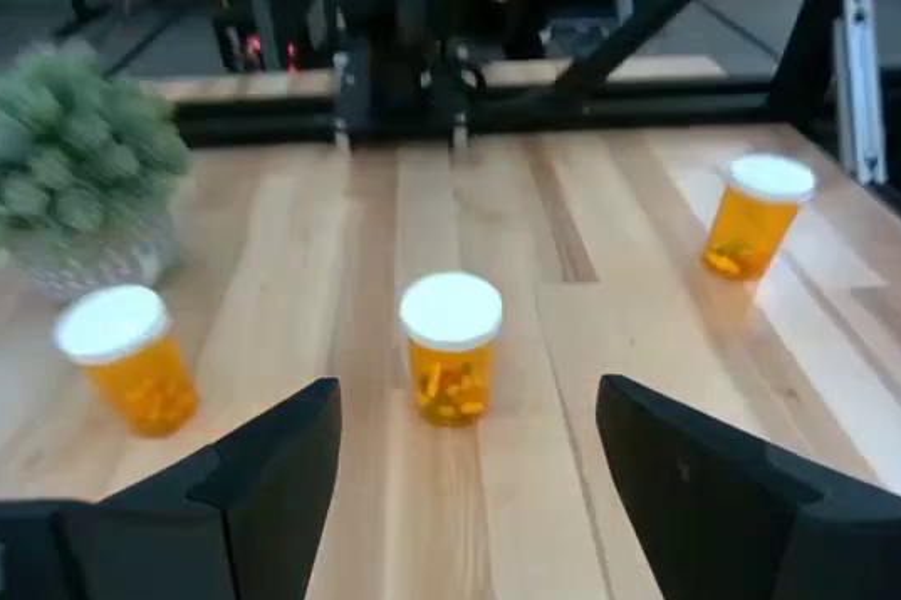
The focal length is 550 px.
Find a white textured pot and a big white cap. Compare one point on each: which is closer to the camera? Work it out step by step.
White textured pot: pixel (121, 257), depth ≈ 32.2 cm
Big white cap: pixel (452, 302), depth ≈ 24.4 cm
Depths: 24.4 < 32.2
Closer to the camera: big white cap
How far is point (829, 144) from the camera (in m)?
0.46
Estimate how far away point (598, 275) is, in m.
0.36
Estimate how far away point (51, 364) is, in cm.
31.5
